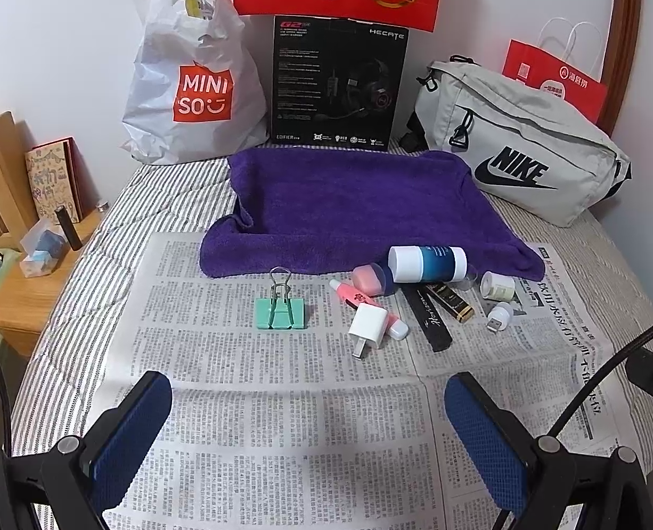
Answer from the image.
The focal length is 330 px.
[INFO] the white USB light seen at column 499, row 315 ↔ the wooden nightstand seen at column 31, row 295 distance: 79.3 cm
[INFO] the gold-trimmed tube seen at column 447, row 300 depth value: 31.2 cm
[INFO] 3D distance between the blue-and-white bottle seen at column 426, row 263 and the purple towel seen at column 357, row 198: 16.6 cm
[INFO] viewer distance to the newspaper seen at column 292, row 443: 20.3 cm
